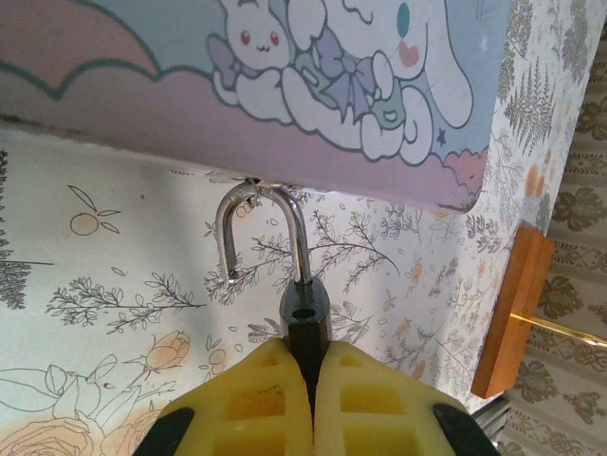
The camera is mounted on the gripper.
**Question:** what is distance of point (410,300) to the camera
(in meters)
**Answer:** Close to 0.296m.

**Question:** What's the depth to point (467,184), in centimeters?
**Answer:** Roughly 12.8cm.

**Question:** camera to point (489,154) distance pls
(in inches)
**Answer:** 13.5in.

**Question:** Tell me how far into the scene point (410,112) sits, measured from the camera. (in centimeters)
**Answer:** Point (410,112) sits about 10.4cm away.

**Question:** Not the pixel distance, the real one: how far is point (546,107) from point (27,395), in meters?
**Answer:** My estimate is 0.522m.

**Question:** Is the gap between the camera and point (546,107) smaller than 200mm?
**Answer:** no

